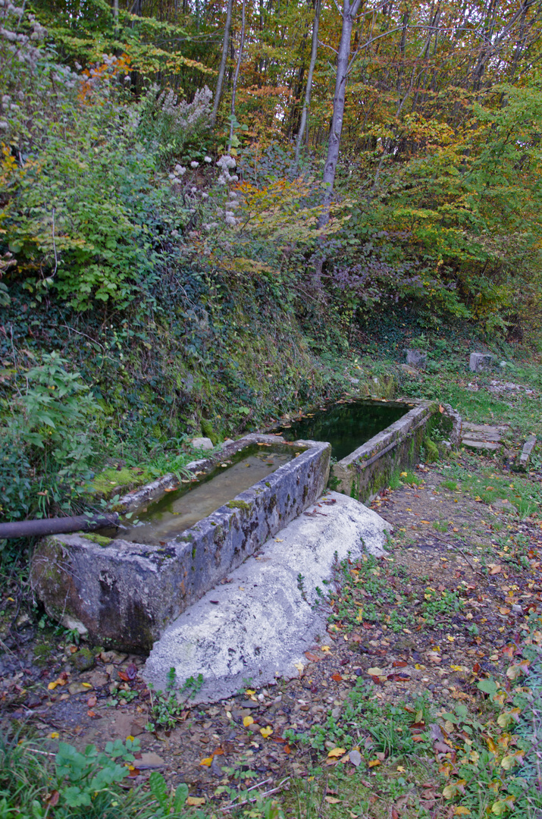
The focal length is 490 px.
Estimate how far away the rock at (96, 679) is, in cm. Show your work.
Edges: (80, 677), (108, 677)
Real size ≈ 15.3 cm
Size in pixels = 108 − 80 = 28 px
Depth = focal length × real size / size in pixels = 490 × 15.3 / 28 = 267.8 cm
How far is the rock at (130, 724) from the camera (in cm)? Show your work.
Edges: (113, 724), (145, 724)
Real size ≈ 16.5 cm
Size in pixels = 145 − 113 = 32 px
Depth = focal length × real size / size in pixels = 490 × 16.5 / 32 = 252.7 cm
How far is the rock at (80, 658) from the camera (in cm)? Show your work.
Edges: (72, 665), (93, 653)
Real size ≈ 13.6 cm
Size in pixels = √((93 − 72)² + (665 − 653)²) = 24 px
Depth = focal length × real size / size in pixels = 490 × 13.6 / 24 = 277.7 cm
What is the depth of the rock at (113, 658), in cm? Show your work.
Edges: (99, 654), (126, 658)
Real size ≈ 16.0 cm
Size in pixels = √((126 − 99)² + (658 − 654)²) = 27 px
Depth = focal length × real size / size in pixels = 490 × 16.0 / 27 = 290.4 cm
